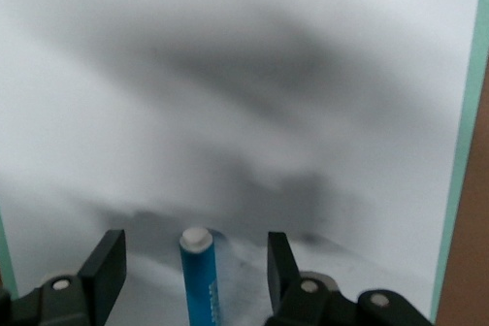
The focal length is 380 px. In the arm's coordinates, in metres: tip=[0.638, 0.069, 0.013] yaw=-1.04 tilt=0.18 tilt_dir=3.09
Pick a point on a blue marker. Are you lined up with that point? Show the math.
Blue marker: at (199, 292)
Where the gripper would land: (200, 245)
Offset right in the image ≈ -0.001 m
Offset up in the image ≈ -0.023 m
Image right, in the arm's axes = (cos(yaw), sin(yaw)) = (cos(-1.04), sin(-1.04)) = (0.506, -0.862)
Image up, in the arm's axes = (-sin(yaw), cos(yaw)) = (0.862, 0.506)
Move = offset right × image right + offset up × image up = -0.001 × (0.506, -0.862) + (-0.023) × (0.862, 0.506) = (-0.020, -0.011) m
Goal = tip + move = (0.638, 0.069) + (-0.020, -0.011) = (0.618, 0.058) m
Distance to move = √((-0.020)² + (-0.011)²) = 0.023 m
Lined up (within 0.02 m)? 0.023 ≥ 0.02, so no
